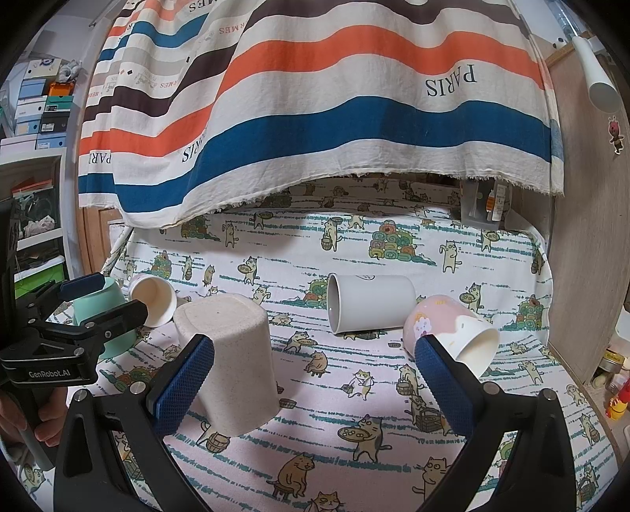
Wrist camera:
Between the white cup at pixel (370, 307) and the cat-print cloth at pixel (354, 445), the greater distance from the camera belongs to the white cup.
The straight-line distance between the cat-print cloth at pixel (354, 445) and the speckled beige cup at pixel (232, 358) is 11.9 cm.
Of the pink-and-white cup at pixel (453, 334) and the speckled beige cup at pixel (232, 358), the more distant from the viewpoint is the pink-and-white cup.
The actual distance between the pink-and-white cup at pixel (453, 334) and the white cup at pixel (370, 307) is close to 11.6 cm.
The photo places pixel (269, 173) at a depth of 30.6 cm.
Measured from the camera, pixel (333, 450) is 14.7 cm away.
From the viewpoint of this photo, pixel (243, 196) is 30.7 cm away.
